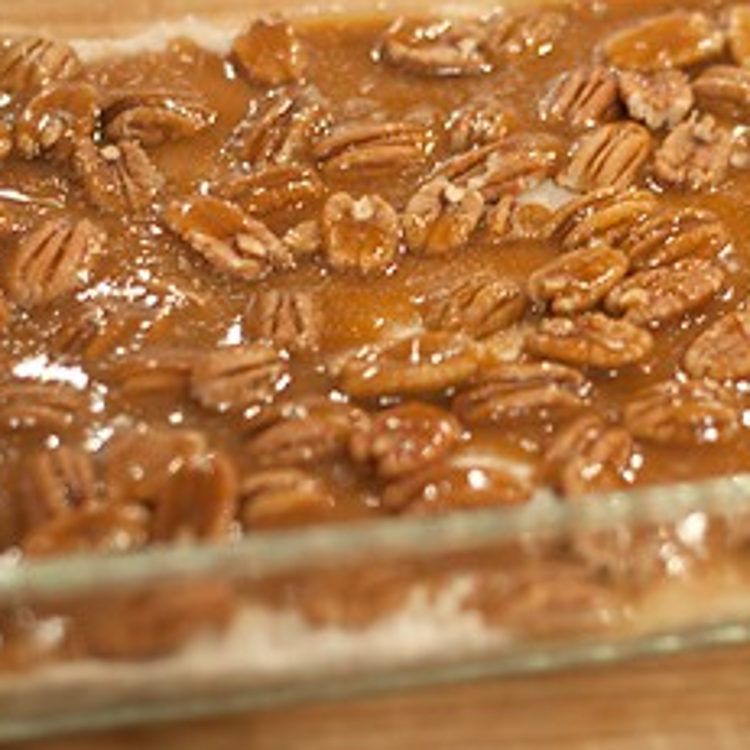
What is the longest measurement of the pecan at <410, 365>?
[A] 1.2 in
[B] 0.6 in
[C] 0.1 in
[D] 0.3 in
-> A
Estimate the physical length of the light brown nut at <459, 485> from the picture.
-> 1.2 in
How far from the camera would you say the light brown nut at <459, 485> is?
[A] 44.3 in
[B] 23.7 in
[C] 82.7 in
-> B
